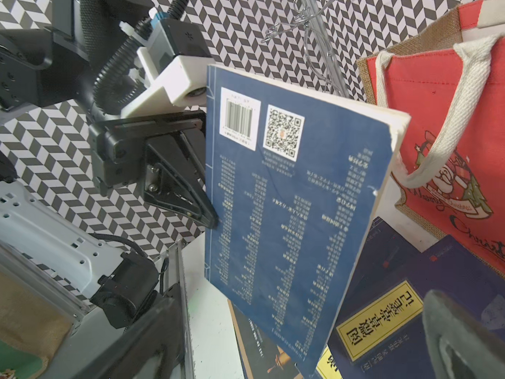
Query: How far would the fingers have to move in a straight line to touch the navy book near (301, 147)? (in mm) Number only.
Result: 74
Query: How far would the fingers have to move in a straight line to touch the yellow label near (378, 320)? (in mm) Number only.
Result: 201
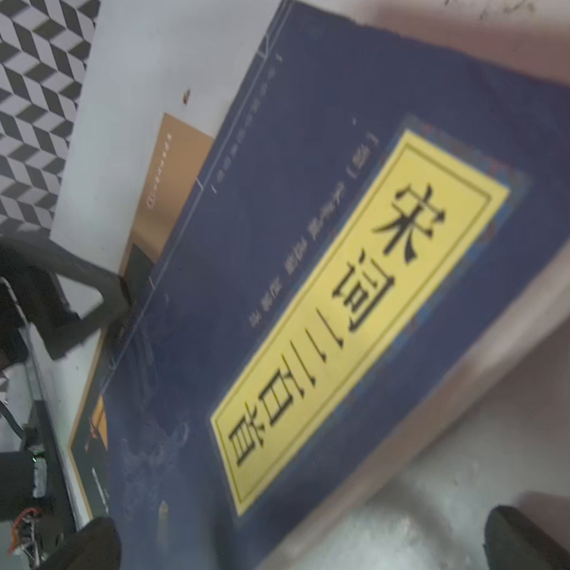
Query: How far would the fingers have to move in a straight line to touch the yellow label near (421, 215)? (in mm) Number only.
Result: 80
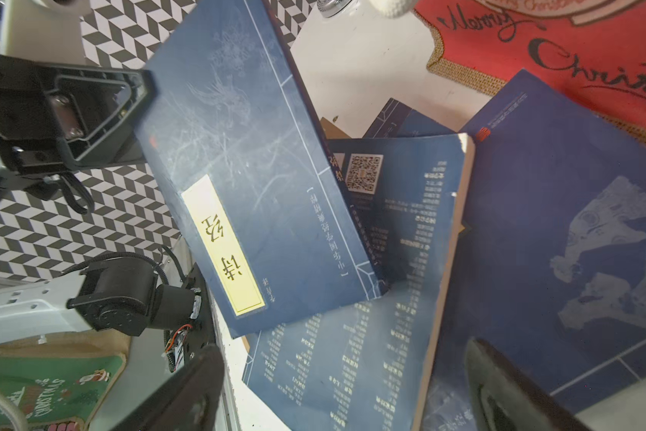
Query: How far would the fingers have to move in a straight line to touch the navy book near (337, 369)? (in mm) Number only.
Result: 68
